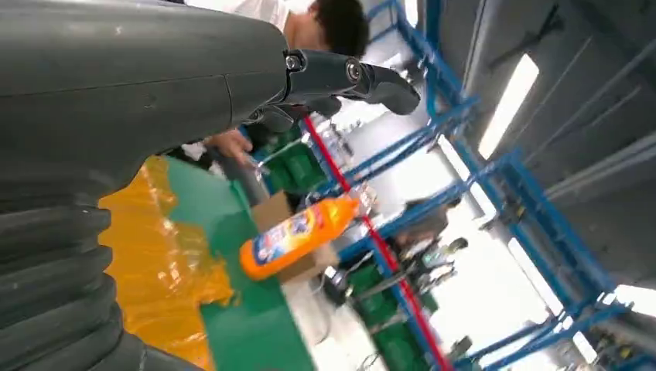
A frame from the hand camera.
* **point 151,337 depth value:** 39.6 centimetres
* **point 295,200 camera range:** 84.9 centimetres
